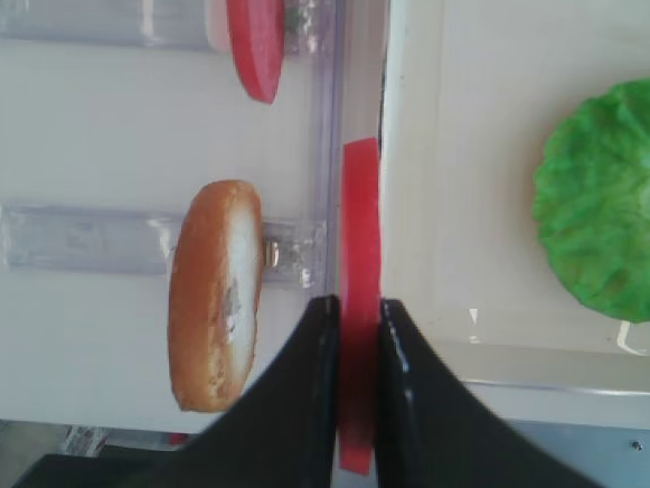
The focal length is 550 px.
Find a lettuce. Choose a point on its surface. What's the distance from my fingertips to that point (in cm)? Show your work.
Where the fingertips would meet: at (357, 322), depth ≈ 12.1 cm
Lettuce: at (621, 207), depth ≈ 25.5 cm
Forward = object depth − fingertip depth = 25.5 − 12.1 = 13.4 cm
Right of the fingertips ≈ 12.3 cm
Down from the fingertips ≈ -2.2 cm
Distance = √(forward² + right² + down²) = √(13.4² + 12.3² + (-2.2)²) = 18.3 cm
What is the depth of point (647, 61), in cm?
26.0
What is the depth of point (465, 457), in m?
0.063
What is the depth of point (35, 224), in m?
0.281
